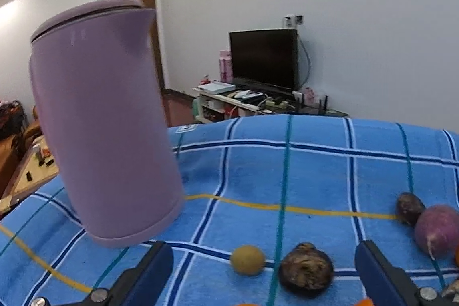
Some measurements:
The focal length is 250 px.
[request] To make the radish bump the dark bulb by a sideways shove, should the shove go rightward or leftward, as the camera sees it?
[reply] Leftward
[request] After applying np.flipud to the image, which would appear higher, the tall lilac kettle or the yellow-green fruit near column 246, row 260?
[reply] The yellow-green fruit
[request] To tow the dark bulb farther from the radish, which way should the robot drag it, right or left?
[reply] Left
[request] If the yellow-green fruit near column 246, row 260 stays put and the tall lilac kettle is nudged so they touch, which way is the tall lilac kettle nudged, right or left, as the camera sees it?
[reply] Right
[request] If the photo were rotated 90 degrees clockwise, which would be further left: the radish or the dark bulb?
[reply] The dark bulb
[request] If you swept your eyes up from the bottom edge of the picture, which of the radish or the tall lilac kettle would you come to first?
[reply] The radish
